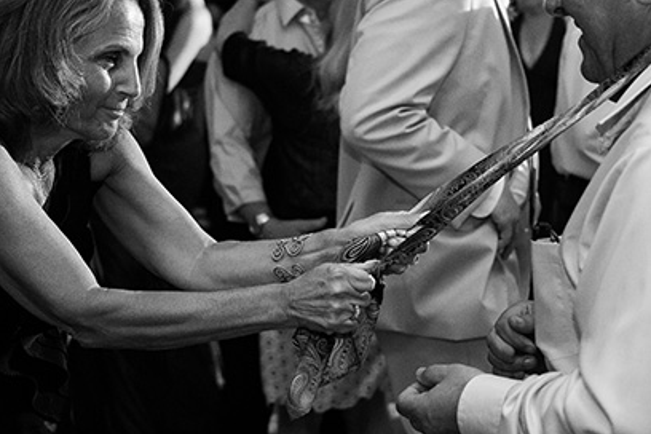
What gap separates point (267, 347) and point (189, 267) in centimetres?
151

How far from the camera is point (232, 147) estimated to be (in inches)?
159

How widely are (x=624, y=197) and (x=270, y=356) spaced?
2501mm

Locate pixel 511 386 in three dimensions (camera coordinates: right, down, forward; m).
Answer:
(0.21, 0.19, 1.58)

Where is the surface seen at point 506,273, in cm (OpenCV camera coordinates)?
(40, 12, 306)

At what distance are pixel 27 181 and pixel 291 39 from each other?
6.63 ft

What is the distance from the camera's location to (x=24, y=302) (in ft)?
6.74

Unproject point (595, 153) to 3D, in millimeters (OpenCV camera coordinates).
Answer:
(698, -163, 3589)

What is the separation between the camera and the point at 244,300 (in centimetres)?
207

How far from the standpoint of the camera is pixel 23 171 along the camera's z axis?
2142 millimetres

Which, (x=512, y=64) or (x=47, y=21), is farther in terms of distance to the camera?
(x=512, y=64)

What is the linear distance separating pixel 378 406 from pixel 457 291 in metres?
0.94

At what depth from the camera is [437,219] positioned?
73.7 inches

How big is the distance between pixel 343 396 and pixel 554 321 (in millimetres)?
2030

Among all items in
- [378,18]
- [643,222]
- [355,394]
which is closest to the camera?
[643,222]

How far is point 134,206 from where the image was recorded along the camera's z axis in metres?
2.39

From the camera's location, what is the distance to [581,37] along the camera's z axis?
179 centimetres

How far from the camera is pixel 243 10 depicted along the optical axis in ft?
13.7

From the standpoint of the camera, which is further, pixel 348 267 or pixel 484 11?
pixel 484 11

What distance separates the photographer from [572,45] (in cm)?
391

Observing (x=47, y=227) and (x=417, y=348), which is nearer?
(x=47, y=227)

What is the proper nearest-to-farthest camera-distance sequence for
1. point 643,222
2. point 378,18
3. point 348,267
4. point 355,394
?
point 643,222 → point 348,267 → point 378,18 → point 355,394

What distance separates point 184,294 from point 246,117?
78.9 inches
